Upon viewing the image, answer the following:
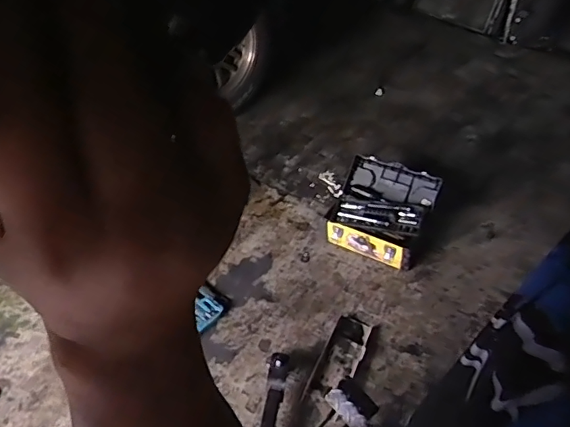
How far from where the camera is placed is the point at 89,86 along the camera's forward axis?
0.138 m

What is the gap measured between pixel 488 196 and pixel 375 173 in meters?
0.461

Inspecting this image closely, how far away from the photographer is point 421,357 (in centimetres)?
156.6

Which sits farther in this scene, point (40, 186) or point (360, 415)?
point (360, 415)

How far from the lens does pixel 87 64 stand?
0.138 m

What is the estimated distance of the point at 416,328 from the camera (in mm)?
1632

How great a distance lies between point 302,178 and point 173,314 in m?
1.990

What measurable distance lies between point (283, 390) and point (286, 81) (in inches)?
64.55

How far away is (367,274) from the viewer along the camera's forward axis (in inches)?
71.11

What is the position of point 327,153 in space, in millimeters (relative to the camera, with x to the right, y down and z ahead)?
(196, -278, 2308)

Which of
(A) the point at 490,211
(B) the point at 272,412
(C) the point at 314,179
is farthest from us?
(C) the point at 314,179

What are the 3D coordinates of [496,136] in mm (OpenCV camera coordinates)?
(951, -345, 2238)

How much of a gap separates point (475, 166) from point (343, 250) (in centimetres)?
71.4

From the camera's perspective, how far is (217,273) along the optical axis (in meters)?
1.825

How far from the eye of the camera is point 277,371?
1473 millimetres

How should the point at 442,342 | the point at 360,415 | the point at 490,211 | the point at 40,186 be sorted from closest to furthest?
1. the point at 40,186
2. the point at 360,415
3. the point at 442,342
4. the point at 490,211

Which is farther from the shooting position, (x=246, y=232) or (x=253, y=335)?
(x=246, y=232)

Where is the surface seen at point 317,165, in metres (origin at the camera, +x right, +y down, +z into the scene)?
(0.144, -0.217, 2.227)

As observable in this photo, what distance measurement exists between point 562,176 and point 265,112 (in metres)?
1.376

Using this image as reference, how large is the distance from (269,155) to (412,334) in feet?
3.589

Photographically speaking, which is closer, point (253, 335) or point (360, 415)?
point (360, 415)

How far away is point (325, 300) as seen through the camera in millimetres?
1755

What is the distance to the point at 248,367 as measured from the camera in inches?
63.02
